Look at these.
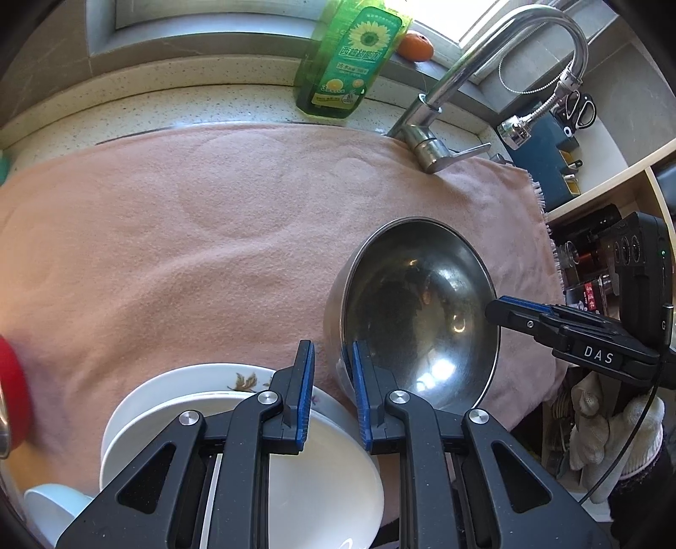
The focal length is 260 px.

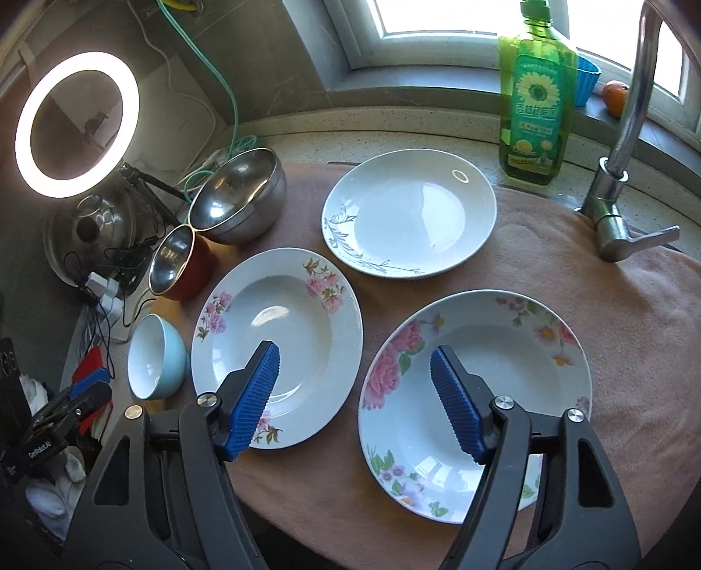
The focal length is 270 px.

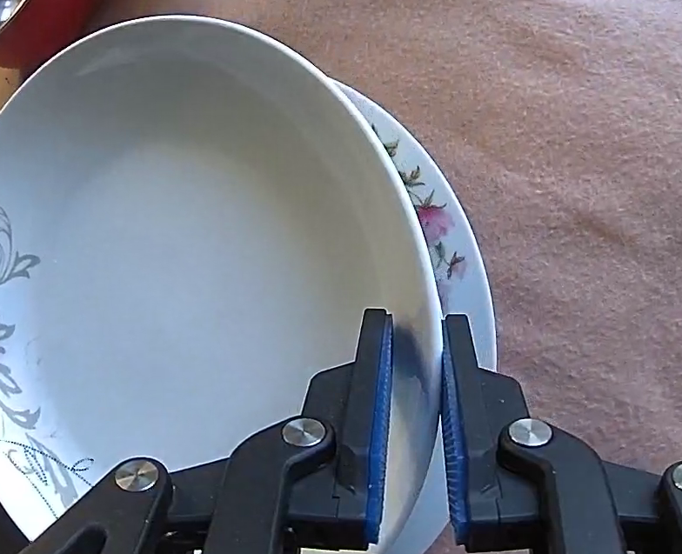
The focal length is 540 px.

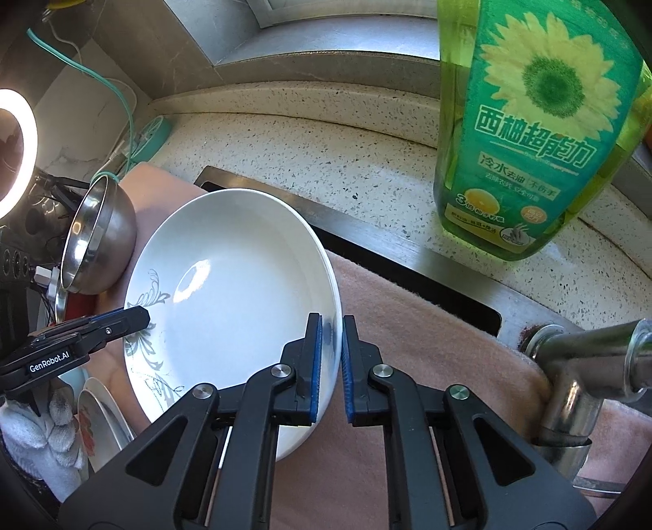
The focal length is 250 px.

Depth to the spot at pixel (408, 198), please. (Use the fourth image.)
Somewhere near 19.1 cm.
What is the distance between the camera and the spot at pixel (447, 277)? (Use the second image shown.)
I'd say 23.6 cm.
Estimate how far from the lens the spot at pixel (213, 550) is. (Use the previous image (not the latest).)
6.0 cm.
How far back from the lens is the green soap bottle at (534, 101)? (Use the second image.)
That's 18.9 cm.
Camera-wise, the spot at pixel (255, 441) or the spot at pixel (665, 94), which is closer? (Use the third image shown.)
Looks like the spot at pixel (255, 441).
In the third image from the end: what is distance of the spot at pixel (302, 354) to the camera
24.3 cm from the camera.
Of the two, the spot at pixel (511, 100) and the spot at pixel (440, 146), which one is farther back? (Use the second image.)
Probably the spot at pixel (440, 146).
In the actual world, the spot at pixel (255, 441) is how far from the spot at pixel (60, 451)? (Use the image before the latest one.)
Around 13.1 cm, point to point.
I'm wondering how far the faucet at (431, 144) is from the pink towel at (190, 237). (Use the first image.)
Roughly 27.8 cm in a straight line.
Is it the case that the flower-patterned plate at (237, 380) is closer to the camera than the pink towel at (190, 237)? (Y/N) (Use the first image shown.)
Y
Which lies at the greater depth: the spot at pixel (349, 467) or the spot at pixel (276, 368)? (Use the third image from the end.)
The spot at pixel (349, 467) is more distant.
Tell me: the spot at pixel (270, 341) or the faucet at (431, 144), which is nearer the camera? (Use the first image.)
The spot at pixel (270, 341) is closest.
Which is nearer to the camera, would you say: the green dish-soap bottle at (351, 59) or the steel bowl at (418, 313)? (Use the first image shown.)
The steel bowl is nearer.
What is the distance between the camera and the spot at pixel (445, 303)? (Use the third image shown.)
It's roughly 15.0 cm from the lens.
